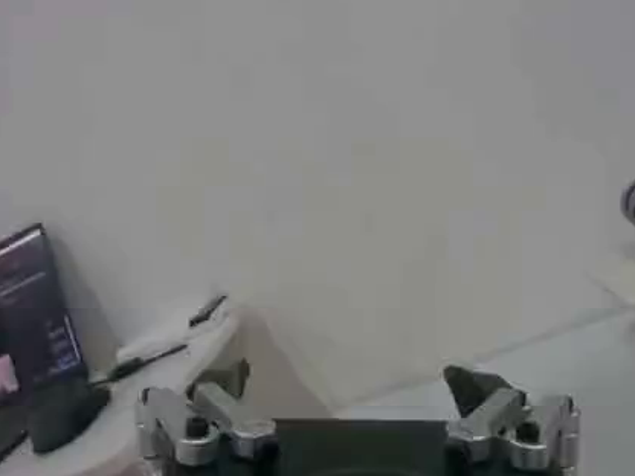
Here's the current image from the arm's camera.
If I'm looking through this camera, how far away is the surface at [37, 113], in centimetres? Looks like 75.2 cm.
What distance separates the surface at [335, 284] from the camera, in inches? Around 28.4 in.
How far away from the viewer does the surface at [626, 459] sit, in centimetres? Close to 43.6 cm.
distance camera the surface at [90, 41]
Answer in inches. It's about 28.0 in away.
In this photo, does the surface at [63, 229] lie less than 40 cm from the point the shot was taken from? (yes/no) no
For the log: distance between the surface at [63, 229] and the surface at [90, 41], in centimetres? My estimate is 28.3 cm.
